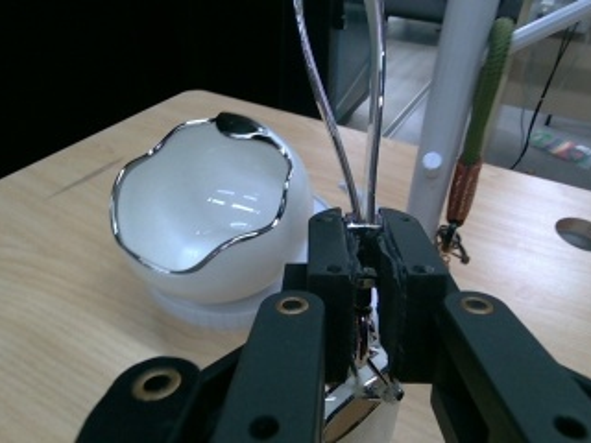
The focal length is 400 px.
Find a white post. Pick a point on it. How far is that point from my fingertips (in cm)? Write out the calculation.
Where the fingertips would meet: pixel (359, 244), depth ≈ 11.2 cm
White post: pixel (449, 102), depth ≈ 17.9 cm
Ahead = object depth - fingertip depth = 17.9 - 11.2 = 6.7 cm
Right of the fingertips ≈ 4.6 cm
Down from the fingertips ≈ -6.0 cm
Distance = sqrt(ahead^2 + right^2 + down^2) = sqrt(6.7^2 + 4.6^2 + (-6.0)^2) = 10.1 cm
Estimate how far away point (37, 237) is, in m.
0.35
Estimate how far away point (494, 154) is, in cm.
177.9
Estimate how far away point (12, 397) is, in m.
0.24
